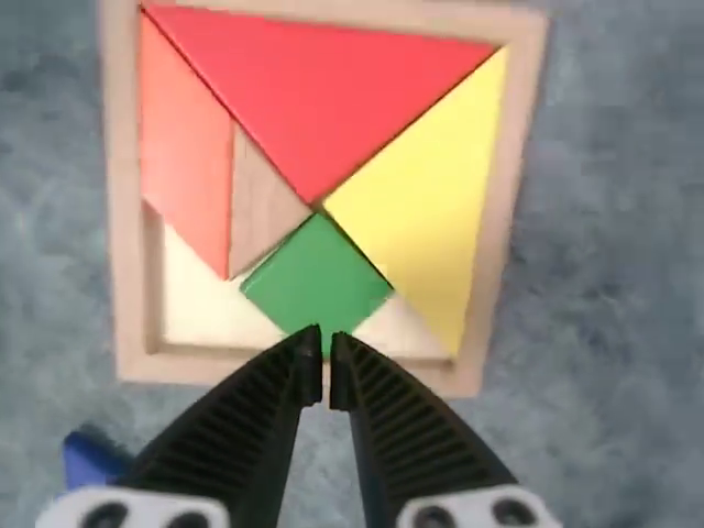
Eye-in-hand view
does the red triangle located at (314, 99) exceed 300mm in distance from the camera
No.
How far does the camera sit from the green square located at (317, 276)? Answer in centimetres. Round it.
The camera is 15cm from the green square located at (317, 276).
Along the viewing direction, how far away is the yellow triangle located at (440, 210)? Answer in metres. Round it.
Maybe 0.15m.
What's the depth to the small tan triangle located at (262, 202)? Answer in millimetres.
Close to 148mm.
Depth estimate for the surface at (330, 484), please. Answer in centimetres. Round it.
The depth is 19cm.
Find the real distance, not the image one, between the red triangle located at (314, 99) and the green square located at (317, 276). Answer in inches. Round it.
roughly 2in
